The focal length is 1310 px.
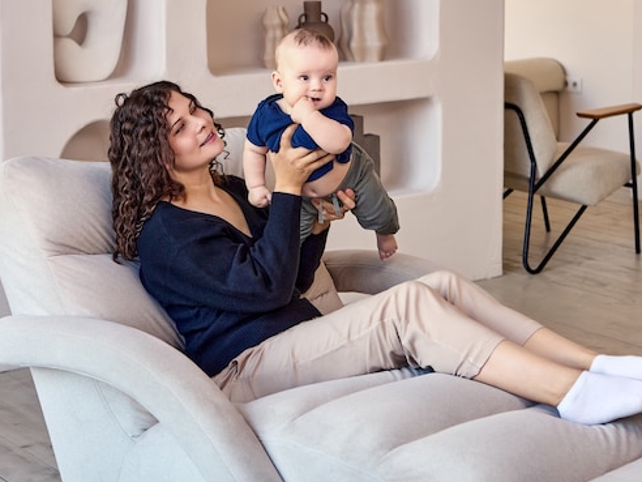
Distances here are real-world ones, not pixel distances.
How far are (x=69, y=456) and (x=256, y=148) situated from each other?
2.61 feet

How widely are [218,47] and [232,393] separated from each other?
2.31 m

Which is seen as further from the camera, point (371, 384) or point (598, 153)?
point (598, 153)

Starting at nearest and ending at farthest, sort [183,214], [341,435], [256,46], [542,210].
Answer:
[341,435] → [183,214] → [256,46] → [542,210]

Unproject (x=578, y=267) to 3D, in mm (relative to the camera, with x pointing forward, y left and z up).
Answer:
(5434, -1070, -108)

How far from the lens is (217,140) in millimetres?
2897

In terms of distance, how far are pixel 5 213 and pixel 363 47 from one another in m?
2.40

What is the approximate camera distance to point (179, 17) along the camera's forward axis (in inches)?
170

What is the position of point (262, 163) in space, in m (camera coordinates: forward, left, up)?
(3.01, 0.13, 0.18)

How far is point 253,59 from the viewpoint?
4929mm

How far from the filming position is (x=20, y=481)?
3.35m

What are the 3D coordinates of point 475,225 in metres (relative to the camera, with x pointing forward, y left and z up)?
(5.31, -0.63, 0.06)

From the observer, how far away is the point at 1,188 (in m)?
2.82

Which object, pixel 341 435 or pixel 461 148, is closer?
pixel 341 435

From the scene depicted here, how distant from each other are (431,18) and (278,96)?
2.18 m

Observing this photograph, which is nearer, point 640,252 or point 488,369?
point 488,369

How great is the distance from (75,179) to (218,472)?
84 centimetres

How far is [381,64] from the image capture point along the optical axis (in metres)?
4.89

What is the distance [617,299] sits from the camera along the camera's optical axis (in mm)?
4949

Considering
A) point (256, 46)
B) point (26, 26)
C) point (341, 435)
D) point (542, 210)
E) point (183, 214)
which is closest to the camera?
point (341, 435)

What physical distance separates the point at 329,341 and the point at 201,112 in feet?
1.96

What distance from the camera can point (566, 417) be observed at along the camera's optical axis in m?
2.54

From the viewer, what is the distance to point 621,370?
2.63 metres
